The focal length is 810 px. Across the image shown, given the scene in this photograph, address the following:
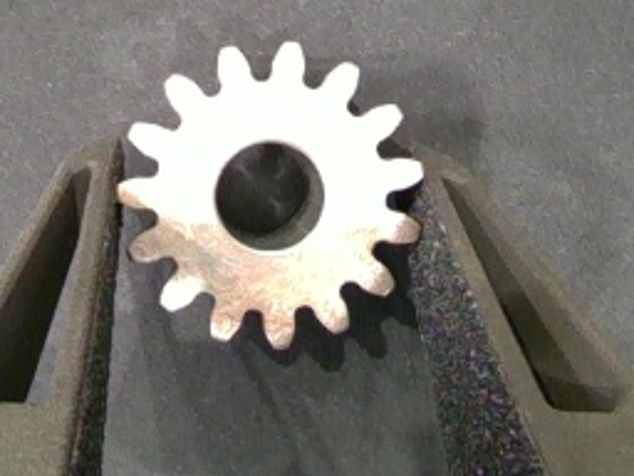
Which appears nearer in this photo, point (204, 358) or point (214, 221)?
point (214, 221)

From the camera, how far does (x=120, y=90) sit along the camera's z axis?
0.429 feet

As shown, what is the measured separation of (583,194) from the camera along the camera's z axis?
0.142 m

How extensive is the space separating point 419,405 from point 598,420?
63 millimetres

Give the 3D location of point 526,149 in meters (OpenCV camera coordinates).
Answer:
(0.034, -0.015, 0.139)

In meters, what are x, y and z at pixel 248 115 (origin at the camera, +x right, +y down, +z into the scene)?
(-0.010, -0.017, 0.113)

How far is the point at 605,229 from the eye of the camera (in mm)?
143

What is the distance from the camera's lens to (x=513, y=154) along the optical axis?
13.9 cm

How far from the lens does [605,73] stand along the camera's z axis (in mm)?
140

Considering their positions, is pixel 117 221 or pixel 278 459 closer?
pixel 117 221

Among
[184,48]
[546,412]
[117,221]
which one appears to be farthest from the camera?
[184,48]

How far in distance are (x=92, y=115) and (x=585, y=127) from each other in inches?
3.23

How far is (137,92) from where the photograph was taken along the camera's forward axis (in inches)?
5.16

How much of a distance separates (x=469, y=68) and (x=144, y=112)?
0.054 metres

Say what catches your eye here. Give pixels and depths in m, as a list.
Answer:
- gear [273, 202]: 0.129 m

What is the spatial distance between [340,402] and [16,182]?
67mm

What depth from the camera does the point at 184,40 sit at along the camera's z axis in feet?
0.430

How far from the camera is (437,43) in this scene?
135 millimetres
